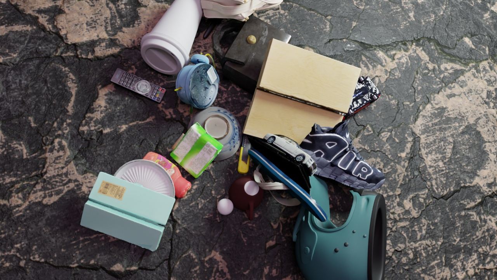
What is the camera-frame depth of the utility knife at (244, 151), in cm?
95.3
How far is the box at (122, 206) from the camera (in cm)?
81.8
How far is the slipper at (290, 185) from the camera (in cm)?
82.5
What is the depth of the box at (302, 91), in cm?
93.4
